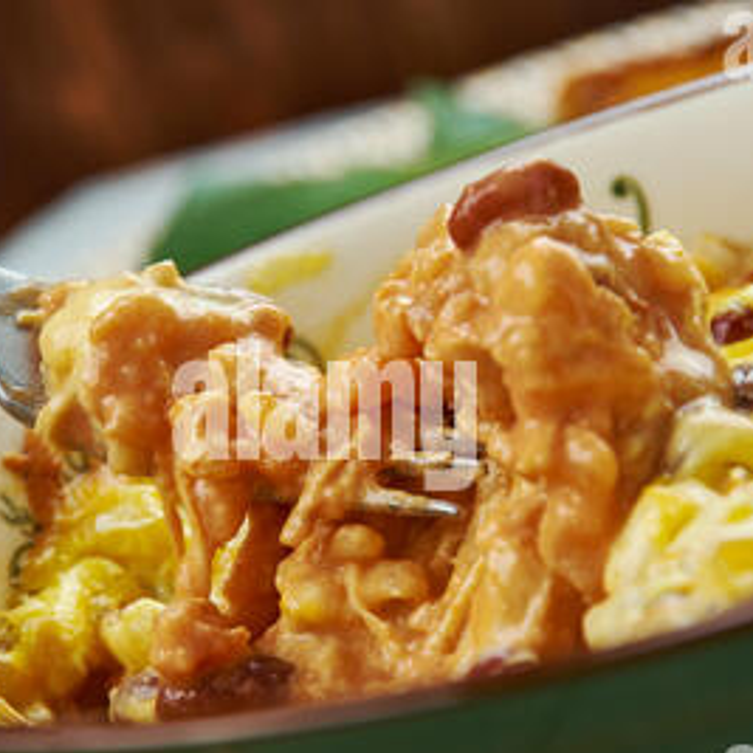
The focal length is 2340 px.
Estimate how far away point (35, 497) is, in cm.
32.2
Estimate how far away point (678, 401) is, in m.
0.249
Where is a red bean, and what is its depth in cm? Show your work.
Pixel: (229, 689)
Edge pixels: (159, 709), (291, 672)
Apparent size = sqrt((291 - 159)^2 + (709 - 672)^2) = 137 px
Real size ≈ 1.5 cm
Distance = focal length * real size / apparent size = 2340 * 1.5 / 137 = 25.6 cm
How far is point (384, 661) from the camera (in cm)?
26.0
